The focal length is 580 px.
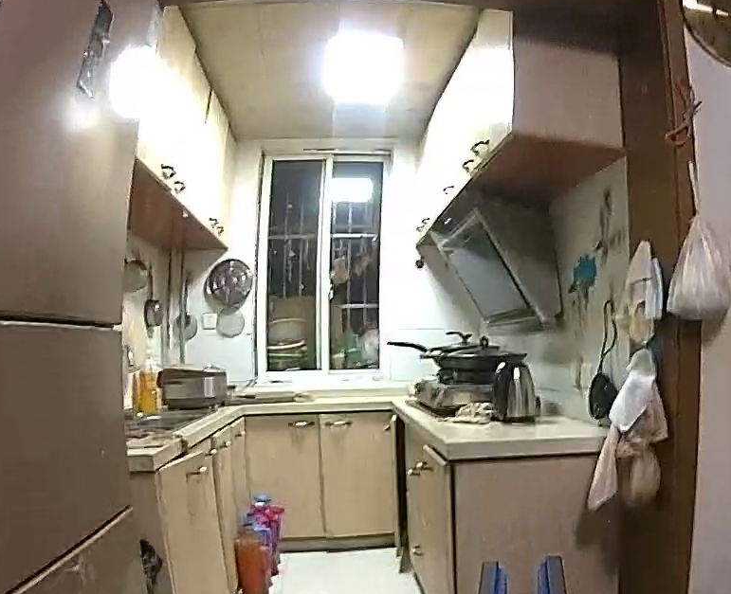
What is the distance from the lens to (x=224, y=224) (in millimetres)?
3234

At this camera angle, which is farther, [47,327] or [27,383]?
[47,327]

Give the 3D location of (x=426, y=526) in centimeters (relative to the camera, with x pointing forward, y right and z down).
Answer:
(194.2, 19.8, 80.4)

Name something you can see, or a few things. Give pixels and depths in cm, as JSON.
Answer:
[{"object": "tall fridge", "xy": [18, 347], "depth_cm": 72.5}]

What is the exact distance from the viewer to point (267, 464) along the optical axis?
286.2cm

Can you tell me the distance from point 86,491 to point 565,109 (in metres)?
1.548

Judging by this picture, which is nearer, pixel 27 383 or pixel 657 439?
pixel 27 383

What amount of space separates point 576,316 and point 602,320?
0.210m

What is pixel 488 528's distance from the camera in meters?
1.479

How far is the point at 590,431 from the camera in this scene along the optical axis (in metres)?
1.591

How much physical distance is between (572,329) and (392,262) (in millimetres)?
1648

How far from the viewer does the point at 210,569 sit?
1858 mm

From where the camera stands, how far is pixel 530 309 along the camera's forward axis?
2180mm

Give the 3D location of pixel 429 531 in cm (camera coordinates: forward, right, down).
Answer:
(183.3, 19.9, 78.0)

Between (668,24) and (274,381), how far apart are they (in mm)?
2746

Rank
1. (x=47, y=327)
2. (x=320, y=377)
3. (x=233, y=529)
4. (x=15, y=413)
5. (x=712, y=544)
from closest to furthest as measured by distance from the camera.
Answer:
(x=15, y=413) < (x=47, y=327) < (x=712, y=544) < (x=233, y=529) < (x=320, y=377)

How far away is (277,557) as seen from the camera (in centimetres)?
264.3

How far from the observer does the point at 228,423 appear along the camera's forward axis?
254.5 centimetres
